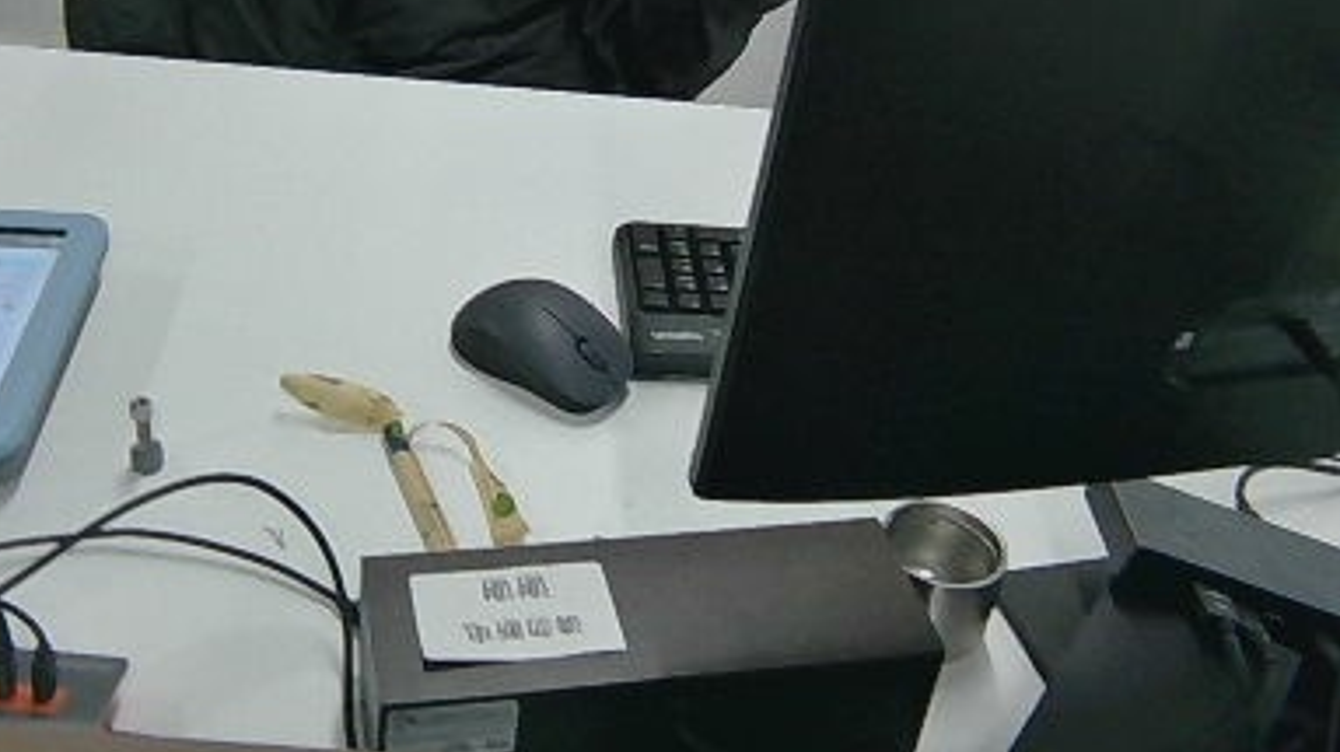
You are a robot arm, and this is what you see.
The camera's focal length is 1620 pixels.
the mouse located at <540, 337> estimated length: 9.8 cm
